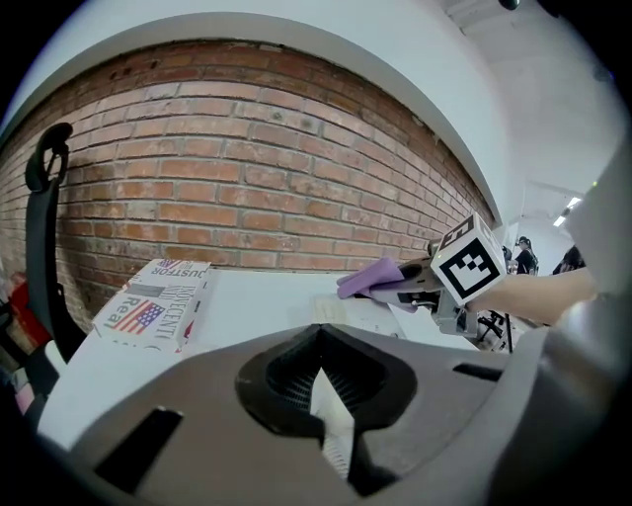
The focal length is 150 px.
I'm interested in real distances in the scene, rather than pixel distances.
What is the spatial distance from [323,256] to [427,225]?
587 mm

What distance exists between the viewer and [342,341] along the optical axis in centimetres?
7.7

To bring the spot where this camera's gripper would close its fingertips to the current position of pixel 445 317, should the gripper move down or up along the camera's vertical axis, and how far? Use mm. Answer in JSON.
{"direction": "down", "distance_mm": 31}

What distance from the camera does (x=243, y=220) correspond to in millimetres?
384

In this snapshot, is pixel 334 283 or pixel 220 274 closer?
pixel 220 274

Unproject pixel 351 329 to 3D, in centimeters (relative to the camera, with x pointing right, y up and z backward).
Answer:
(2.4, -5.4, -9.6)

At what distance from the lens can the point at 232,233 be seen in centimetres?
38.4

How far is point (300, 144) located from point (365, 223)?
339 millimetres

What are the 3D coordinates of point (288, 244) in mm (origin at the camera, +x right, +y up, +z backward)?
(-87, 23, -452)

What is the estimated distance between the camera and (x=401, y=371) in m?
0.044

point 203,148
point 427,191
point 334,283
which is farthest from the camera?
point 427,191

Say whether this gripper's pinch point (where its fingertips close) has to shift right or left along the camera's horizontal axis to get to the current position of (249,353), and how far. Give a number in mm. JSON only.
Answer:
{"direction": "left", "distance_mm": 41}

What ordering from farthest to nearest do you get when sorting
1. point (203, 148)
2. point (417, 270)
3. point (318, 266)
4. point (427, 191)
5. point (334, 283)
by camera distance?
point (427, 191), point (318, 266), point (334, 283), point (203, 148), point (417, 270)

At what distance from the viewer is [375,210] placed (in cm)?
52.2

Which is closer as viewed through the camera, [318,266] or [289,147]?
[289,147]

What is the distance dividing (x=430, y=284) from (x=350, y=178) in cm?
40.1

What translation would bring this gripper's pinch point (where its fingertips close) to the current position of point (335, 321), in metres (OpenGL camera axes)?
(0.021, -0.057, -0.114)

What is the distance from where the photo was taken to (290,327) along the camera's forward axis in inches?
10.46

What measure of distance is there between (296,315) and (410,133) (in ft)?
2.523

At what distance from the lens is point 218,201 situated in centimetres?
34.3

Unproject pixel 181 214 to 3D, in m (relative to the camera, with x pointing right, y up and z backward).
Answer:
(-0.368, 0.101, -0.315)

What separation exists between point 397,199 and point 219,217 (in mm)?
626

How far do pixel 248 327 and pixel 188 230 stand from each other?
318 mm

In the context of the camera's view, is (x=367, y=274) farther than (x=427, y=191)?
No

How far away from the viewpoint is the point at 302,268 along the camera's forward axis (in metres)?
0.496

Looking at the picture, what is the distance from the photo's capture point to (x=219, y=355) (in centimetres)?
5.6

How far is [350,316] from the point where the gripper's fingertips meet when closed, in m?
0.146
